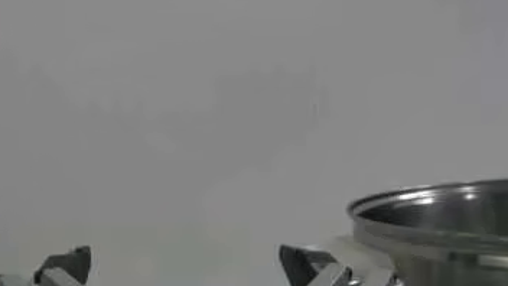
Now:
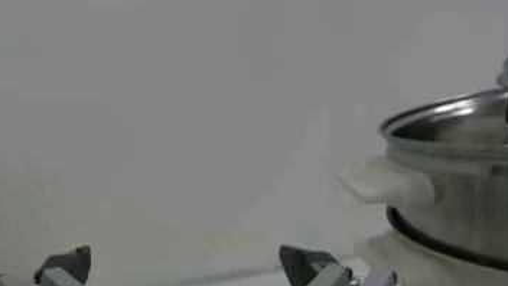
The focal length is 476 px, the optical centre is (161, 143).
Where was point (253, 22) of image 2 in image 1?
[235, 96]
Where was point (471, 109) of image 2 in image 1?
[431, 199]
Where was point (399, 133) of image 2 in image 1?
[364, 214]
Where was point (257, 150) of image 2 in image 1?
[229, 219]
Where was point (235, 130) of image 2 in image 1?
[210, 197]
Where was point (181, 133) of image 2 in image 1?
[157, 195]
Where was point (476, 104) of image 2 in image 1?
[437, 195]
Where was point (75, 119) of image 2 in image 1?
[54, 170]
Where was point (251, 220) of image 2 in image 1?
out of view
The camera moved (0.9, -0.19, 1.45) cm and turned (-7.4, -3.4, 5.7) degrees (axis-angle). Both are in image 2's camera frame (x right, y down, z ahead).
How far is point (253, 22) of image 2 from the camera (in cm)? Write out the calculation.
Match in image 1: (235, 96)
Lens distortion: small
Corrected for the turn = (235, 96) rotated by (7.4, 3.4, -5.7) degrees = (258, 23)
Parallax in x = 258 - 253 = 5 px, too small to triangulate
Depth by eye: about 63.3 cm
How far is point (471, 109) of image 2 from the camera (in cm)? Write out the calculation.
Match in image 1: (431, 199)
Lens distortion: small
Corrected for the turn = (431, 199) rotated by (7.4, 3.4, -5.7) degrees = (470, 109)
Parallax in x = 470 - 471 = -1 px, too small to triangulate
Depth by eye: about 45.5 cm
